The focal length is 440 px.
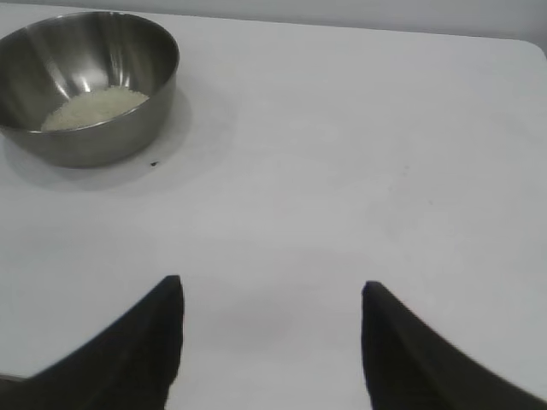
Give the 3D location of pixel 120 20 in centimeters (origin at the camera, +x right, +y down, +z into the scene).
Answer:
(-15.9, -17.8, 45.2)

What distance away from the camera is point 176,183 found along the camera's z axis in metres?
0.411

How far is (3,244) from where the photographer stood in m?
0.372

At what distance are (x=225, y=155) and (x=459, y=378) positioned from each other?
1.219 ft

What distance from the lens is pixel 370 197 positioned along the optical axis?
0.400 m

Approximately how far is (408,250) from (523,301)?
0.091 m

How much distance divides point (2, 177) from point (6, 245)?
0.269ft

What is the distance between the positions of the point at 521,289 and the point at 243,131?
286mm

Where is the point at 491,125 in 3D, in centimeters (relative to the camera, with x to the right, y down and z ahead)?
(22.2, -7.2, 45.8)

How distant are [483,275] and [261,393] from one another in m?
0.197

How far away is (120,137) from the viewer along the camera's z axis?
1.265ft

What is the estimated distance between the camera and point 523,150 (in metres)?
0.436

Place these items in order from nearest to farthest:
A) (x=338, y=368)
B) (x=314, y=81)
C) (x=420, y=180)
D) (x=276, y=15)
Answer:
(x=338, y=368) → (x=420, y=180) → (x=314, y=81) → (x=276, y=15)

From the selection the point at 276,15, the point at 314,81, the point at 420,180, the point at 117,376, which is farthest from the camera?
the point at 276,15

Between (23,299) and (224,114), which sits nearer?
(23,299)

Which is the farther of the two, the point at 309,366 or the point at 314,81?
the point at 314,81

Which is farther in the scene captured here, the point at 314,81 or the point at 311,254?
the point at 314,81

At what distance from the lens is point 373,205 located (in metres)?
0.395

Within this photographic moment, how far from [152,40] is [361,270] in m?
0.303

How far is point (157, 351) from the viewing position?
0.097 meters

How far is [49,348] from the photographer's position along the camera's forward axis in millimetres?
318

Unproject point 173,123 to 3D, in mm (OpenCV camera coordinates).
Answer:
(-108, -76, 461)

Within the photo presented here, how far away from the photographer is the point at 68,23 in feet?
1.471
